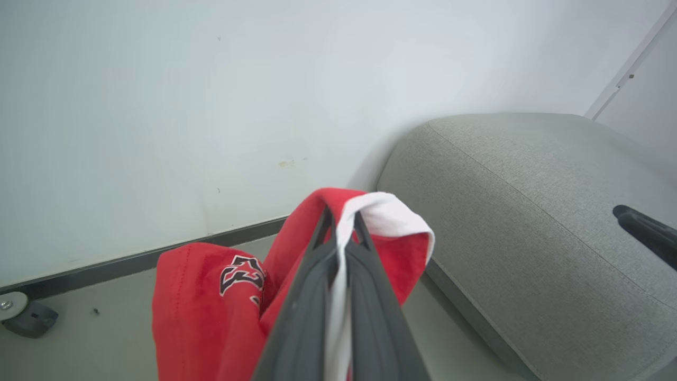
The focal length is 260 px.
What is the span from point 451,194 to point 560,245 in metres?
0.182

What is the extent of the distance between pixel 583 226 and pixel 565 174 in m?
0.127

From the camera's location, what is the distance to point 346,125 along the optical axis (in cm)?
52.0

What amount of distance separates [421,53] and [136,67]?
467mm

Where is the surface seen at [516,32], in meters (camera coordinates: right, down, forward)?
(0.419, -0.405, 0.583)

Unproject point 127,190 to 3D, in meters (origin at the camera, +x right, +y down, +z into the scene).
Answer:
(-0.325, -0.017, 0.376)

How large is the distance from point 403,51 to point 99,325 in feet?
2.362

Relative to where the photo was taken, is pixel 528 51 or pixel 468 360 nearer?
pixel 468 360

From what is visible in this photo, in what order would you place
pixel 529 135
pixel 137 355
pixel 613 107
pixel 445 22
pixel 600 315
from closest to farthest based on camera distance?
pixel 600 315
pixel 137 355
pixel 445 22
pixel 529 135
pixel 613 107

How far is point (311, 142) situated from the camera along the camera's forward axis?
1.647 feet

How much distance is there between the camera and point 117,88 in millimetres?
291

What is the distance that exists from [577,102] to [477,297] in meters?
1.215

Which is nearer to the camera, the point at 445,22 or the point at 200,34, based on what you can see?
the point at 200,34

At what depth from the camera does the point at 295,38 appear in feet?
1.182

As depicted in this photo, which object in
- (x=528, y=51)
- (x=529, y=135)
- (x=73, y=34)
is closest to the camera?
(x=73, y=34)

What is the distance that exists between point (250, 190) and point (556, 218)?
528 mm

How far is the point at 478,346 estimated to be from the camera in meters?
0.547

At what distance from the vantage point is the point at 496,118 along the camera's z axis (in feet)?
2.016

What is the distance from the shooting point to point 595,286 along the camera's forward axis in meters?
0.342

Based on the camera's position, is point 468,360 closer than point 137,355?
No

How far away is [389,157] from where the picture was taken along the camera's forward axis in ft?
2.201

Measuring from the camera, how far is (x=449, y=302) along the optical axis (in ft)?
1.987

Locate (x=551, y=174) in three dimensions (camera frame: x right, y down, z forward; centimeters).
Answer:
(37.3, -4.8, 43.9)
